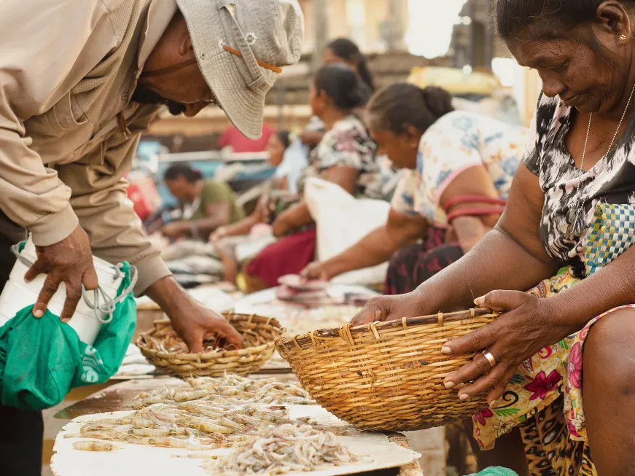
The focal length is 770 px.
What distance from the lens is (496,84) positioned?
7.14 metres

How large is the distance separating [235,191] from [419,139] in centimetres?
643

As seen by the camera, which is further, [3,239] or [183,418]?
[3,239]

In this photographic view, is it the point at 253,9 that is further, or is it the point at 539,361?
the point at 253,9

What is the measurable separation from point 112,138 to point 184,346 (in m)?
0.83

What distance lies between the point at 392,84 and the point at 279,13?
2.15 meters

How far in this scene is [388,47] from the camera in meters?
18.2

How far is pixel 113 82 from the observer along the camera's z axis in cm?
224

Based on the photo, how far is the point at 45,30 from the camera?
190 cm

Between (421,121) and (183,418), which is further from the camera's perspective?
(421,121)

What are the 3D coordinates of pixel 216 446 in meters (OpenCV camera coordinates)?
(-0.24, 0.49, 1.84)

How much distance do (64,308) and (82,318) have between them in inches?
2.9

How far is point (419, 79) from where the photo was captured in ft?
22.6

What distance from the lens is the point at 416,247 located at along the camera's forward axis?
4.32 m

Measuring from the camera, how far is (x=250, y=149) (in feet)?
37.8

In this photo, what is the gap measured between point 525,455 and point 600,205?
850 millimetres

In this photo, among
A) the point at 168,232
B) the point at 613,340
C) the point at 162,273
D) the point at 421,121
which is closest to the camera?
the point at 613,340

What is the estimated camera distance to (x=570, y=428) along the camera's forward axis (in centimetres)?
166

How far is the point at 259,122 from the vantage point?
8.08 feet

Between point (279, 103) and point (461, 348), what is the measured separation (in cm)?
1164

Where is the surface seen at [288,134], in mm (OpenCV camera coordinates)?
(-336, -1195, 8923)

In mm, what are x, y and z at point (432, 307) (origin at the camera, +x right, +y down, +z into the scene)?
(302, 183, 2024)

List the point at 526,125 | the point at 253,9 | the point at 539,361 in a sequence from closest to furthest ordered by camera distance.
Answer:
the point at 539,361, the point at 253,9, the point at 526,125
